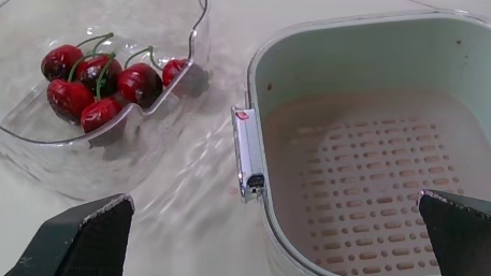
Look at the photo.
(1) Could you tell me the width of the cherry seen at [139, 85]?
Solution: I'd estimate 30 mm.
